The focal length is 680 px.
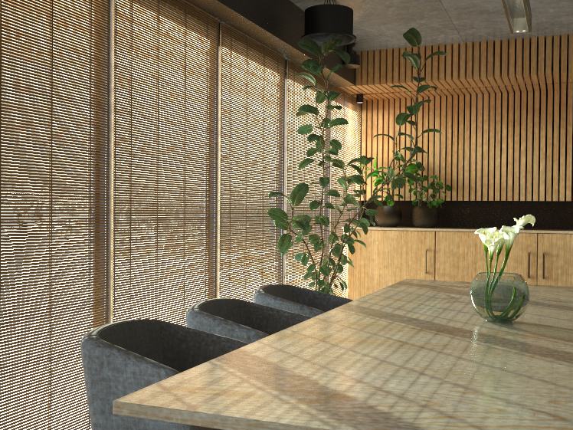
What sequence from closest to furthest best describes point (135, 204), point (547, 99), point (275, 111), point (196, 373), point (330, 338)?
point (196, 373) < point (330, 338) < point (135, 204) < point (275, 111) < point (547, 99)

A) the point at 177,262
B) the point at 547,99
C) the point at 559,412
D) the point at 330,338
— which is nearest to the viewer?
the point at 559,412

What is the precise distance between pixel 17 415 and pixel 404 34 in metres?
4.89

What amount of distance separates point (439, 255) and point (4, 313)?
6.18m

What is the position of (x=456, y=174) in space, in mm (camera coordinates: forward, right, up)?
(9200, 2302, 551)

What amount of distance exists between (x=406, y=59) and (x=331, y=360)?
21.4 feet

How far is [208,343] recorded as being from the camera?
336 cm

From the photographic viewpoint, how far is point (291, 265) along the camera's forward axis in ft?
23.9

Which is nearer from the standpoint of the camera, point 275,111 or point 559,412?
point 559,412

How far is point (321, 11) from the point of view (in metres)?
6.09

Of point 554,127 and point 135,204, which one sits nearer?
point 135,204

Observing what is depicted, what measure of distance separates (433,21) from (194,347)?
5.07 meters

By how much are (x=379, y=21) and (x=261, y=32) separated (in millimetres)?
1718

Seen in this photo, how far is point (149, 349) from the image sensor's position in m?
3.36

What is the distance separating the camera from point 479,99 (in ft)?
29.8

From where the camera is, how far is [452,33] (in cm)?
765

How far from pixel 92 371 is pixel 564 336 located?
2.09m

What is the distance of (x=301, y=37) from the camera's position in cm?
626

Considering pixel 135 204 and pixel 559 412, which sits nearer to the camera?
pixel 559 412

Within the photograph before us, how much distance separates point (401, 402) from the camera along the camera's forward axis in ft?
6.42

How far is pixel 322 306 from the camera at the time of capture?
5.03 metres

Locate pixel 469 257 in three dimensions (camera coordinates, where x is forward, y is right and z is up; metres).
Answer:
(8.54, 2.31, -0.53)

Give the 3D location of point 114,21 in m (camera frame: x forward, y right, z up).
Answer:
(4.39, -1.11, 1.25)
